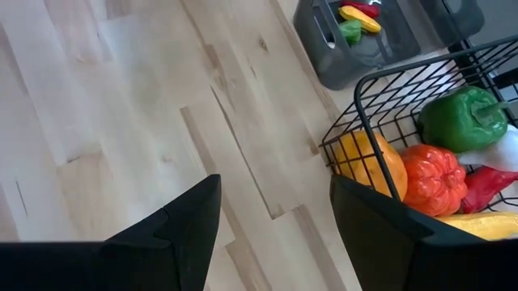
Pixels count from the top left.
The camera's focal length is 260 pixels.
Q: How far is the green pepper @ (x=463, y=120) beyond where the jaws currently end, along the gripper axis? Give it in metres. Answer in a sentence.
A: The gripper's remaining advance to be level with the green pepper @ (x=463, y=120) is 0.180 metres.
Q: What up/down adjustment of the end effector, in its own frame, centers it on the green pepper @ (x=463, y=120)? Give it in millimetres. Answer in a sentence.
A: For the arm to point straight at the green pepper @ (x=463, y=120), its up/down shift in gripper coordinates is 21 millimetres down.
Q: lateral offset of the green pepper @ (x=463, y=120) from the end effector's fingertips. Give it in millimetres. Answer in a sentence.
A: Laterally, the green pepper @ (x=463, y=120) lies away from the gripper tips by 214 millimetres to the right.
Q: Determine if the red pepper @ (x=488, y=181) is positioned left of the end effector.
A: no
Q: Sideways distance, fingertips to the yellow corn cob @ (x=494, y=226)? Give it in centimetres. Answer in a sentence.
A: Relative to the jaws, the side-to-side position of the yellow corn cob @ (x=494, y=226) is 24.6 centimetres to the right.
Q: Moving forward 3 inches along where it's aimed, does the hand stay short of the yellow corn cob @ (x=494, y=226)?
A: yes
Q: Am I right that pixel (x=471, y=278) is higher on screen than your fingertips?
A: No.
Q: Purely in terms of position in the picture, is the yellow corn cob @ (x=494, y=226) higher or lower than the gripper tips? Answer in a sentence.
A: The yellow corn cob @ (x=494, y=226) is lower in the picture.
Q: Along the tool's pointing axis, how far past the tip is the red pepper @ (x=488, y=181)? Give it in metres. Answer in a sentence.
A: In the pointing direction, the distance still to close between the jaws and the red pepper @ (x=488, y=181) is 0.185 metres.
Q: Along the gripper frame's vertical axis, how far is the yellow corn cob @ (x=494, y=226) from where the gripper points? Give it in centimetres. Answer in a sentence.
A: The up/down offset of the yellow corn cob @ (x=494, y=226) from the tool axis, in the gripper's own frame, is 12.8 centimetres down.
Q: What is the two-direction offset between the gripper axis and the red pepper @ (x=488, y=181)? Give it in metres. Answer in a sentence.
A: The sideways and vertical offset from the gripper's axis to the red pepper @ (x=488, y=181) is 0.270 metres to the right and 0.099 metres down.
